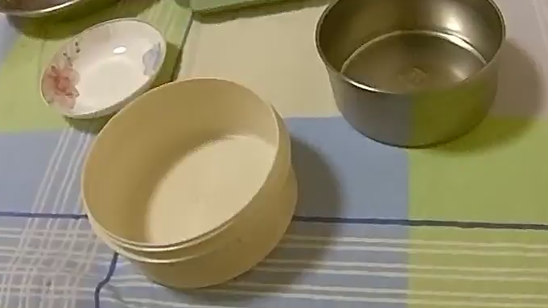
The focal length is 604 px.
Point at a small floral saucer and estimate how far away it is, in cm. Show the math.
Location: (102, 68)
Edges: (50, 105), (158, 31)
Size in the image = √((158 - 50)² + (105 - 31)²) = 131 px
True size ≈ 10.2 cm
Depth = focal length × true size / size in the image = 604 × 10.2 / 131 = 47.0 cm
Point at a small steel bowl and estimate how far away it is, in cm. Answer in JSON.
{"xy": [412, 58], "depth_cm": 39.3}
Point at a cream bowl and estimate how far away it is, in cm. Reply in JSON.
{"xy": [191, 181], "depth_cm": 37.1}
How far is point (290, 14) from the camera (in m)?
0.452
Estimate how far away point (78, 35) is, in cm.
46.8
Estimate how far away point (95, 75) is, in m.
0.460
